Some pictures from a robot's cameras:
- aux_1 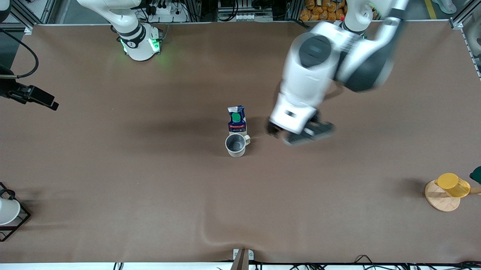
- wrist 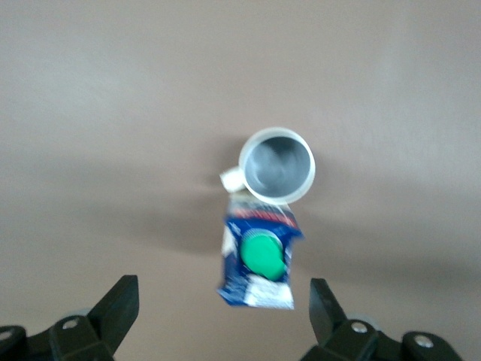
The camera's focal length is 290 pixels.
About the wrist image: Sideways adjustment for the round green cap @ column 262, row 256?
0.028 m right

